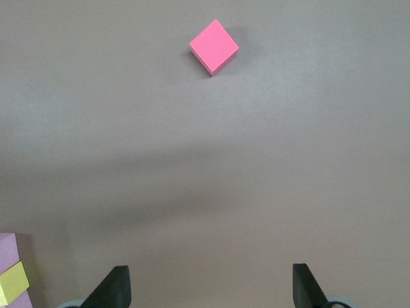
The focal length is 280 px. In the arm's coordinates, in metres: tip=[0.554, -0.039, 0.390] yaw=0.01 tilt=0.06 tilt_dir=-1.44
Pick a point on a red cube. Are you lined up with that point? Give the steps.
Red cube: pixel (214, 47)
Spot straight below the gripper: (221, 162)
Offset right in the image ≈ -0.007 m
Offset up in the image ≈ 0.200 m
Image right, in the arm's axes = (cos(yaw), sin(yaw)) = (cos(0.01), sin(0.01)) = (1.000, 0.010)
Image up, in the arm's axes = (-sin(yaw), cos(yaw)) = (-0.010, 1.000)
Move = offset right × image right + offset up × image up = -0.007 × (1.000, 0.010) + 0.200 × (-0.010, 1.000) = (-0.009, 0.200) m
Target = tip + move = (0.554, -0.039) + (-0.009, 0.200) = (0.545, 0.161) m
Length of the move = √((-0.009)² + 0.200²) = 0.200 m
Lined up (within 0.02 m)? 0.200 ≥ 0.02, so no
